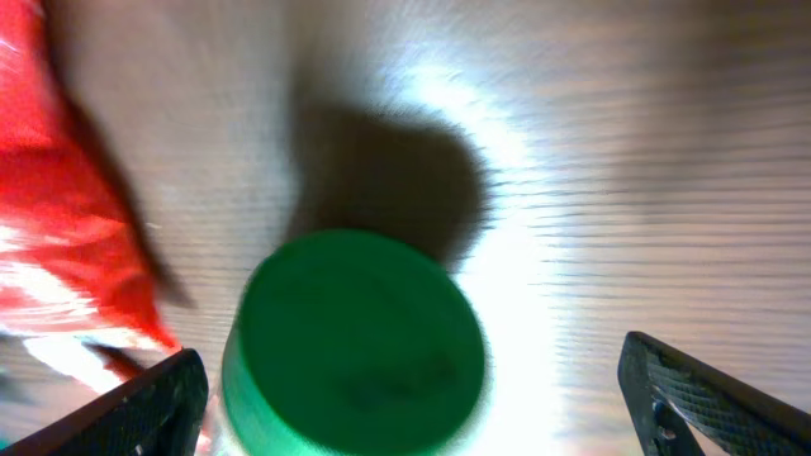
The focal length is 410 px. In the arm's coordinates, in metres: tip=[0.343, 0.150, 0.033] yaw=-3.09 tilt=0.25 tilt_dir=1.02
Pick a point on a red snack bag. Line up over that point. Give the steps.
Red snack bag: pixel (74, 276)
Where the gripper would land: (401, 377)
Offset right in the picture ≈ -0.101 m
Offset up in the picture ≈ 0.001 m
Picture right, in the arm's axes = (cos(yaw), sin(yaw)) = (cos(-3.09), sin(-3.09)) = (-0.999, -0.052)
Picture up, in the arm's axes = (-sin(yaw), cos(yaw)) = (0.052, -0.999)
Move = offset right × picture right + offset up × picture up = -0.101 × (-0.999, -0.052) + 0.001 × (0.052, -0.999) = (0.101, 0.004) m
Target = tip + move = (0.343, 0.150) + (0.101, 0.004) = (0.444, 0.154) m
Distance to move = √(0.101² + 0.004²) = 0.101 m
Lined up to begin with (within 0.02 m)? 0.101 ≥ 0.02, so no
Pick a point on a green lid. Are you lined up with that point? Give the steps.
Green lid: pixel (352, 361)
Where the gripper would land: (401, 377)
Offset right in the picture ≈ -0.011 m
Offset up in the picture ≈ 0.008 m
Picture right, in the arm's axes = (cos(yaw), sin(yaw)) = (cos(-3.09), sin(-3.09)) = (-0.999, -0.052)
Picture up, in the arm's axes = (-sin(yaw), cos(yaw)) = (0.052, -0.999)
Move = offset right × picture right + offset up × picture up = -0.011 × (-0.999, -0.052) + 0.008 × (0.052, -0.999) = (0.011, -0.007) m
Target = tip + move = (0.343, 0.150) + (0.011, -0.007) = (0.354, 0.143) m
Distance to move = √(0.011² + (-0.007)²) = 0.013 m
Lined up (within 0.02 m)? 0.013 < 0.02, so yes
